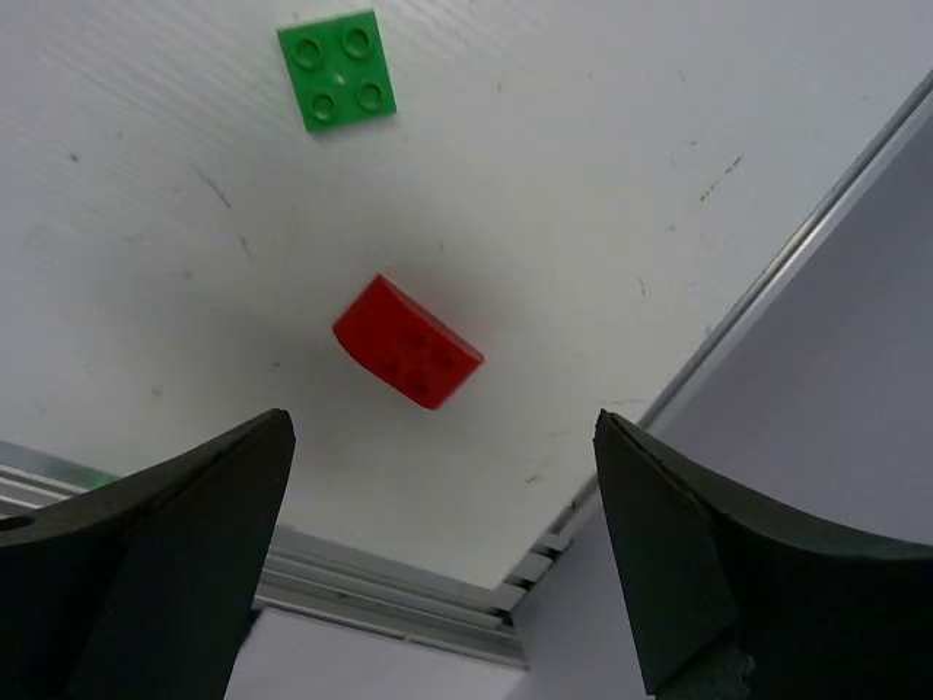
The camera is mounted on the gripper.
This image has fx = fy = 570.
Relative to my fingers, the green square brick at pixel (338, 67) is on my left.
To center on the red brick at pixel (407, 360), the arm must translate left.
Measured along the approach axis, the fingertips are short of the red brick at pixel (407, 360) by seven centimetres.
